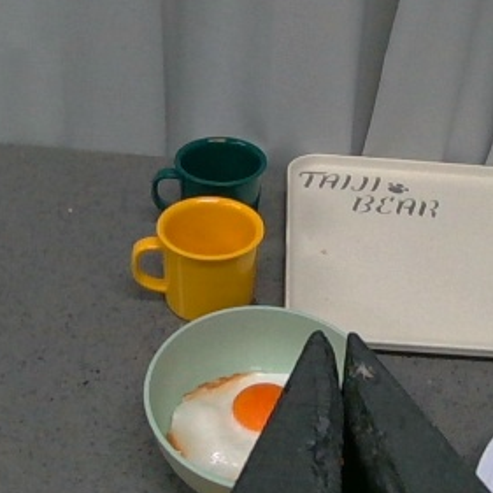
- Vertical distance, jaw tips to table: 272 millimeters
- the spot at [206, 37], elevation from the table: 131 millimeters
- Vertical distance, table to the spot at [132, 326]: 0 millimeters
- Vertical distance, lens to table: 343 millimeters
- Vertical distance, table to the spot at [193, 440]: 30 millimeters
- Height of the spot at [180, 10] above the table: 152 millimeters
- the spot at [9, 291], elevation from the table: 0 millimeters
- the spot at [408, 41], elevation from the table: 148 millimeters
